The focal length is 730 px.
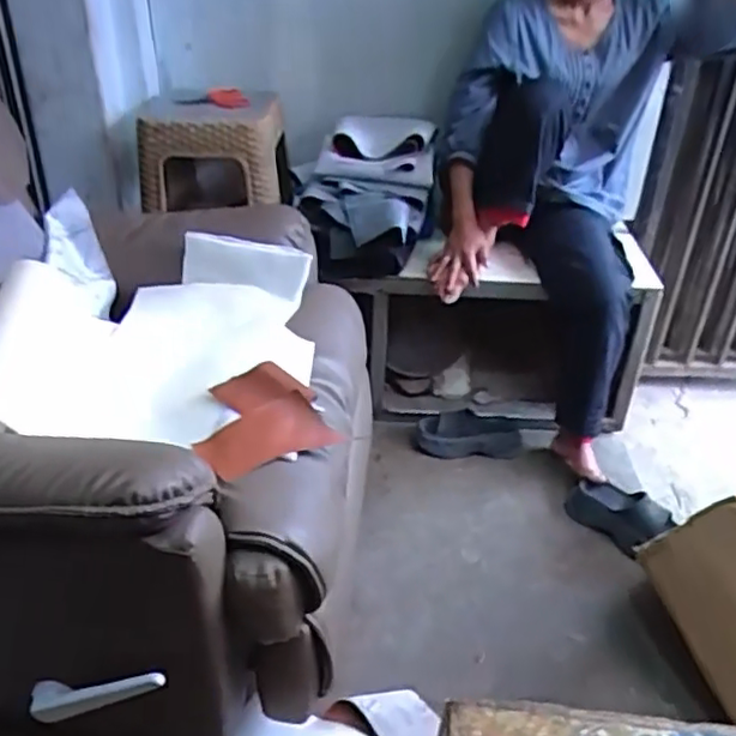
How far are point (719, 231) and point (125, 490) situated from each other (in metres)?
1.981

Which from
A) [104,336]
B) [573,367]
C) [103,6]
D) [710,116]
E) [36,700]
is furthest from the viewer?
[710,116]

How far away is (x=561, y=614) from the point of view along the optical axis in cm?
132.5

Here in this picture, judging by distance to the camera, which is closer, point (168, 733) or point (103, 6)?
point (168, 733)

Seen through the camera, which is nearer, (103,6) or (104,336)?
(104,336)

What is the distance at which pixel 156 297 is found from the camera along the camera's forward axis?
1231 millimetres

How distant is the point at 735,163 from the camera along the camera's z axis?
2100 millimetres

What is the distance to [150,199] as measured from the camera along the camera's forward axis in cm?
144.3

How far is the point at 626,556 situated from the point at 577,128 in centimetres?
99.7

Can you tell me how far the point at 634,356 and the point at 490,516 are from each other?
1.742 feet

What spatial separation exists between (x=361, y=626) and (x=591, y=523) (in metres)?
0.528

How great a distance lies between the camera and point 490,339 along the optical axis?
66.05 inches

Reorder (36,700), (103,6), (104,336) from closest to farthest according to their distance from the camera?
(36,700) < (104,336) < (103,6)

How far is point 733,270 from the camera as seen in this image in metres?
2.157

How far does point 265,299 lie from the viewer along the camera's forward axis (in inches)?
48.47

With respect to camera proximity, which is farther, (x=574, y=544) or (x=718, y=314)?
(x=718, y=314)

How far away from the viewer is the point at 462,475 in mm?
1604

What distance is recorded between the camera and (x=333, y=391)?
3.748 ft

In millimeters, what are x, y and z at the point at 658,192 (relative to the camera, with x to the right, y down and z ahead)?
(779, -470, 1944)

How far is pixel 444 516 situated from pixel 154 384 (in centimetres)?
70.2

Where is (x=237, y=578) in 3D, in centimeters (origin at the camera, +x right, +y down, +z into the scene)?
(-15.1, 24.5, 84.4)

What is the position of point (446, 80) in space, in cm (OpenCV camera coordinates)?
(24.1, -88.2, 223.1)

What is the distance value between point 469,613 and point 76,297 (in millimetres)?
881
